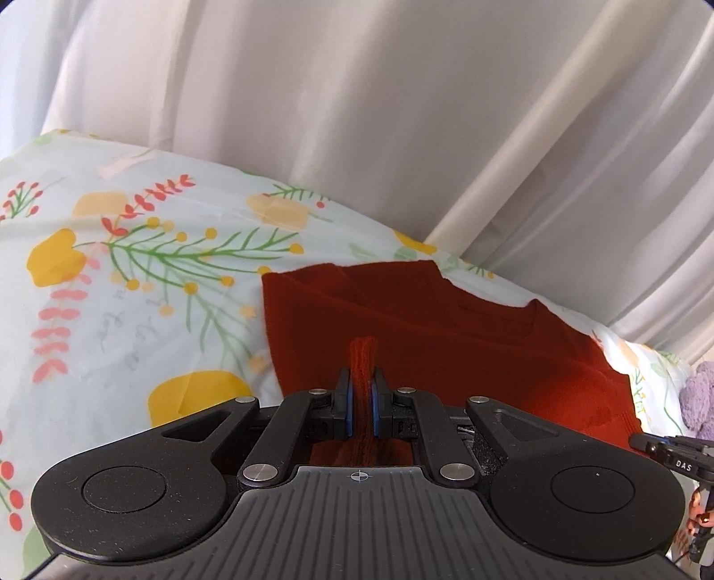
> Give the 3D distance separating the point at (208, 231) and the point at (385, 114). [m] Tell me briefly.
Around 0.22 m.
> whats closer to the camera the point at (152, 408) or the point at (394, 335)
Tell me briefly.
Looks like the point at (152, 408).
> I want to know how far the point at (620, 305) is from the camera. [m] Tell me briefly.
It's 0.51 m away.
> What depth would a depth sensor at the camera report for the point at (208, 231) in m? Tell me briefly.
Around 0.27 m.
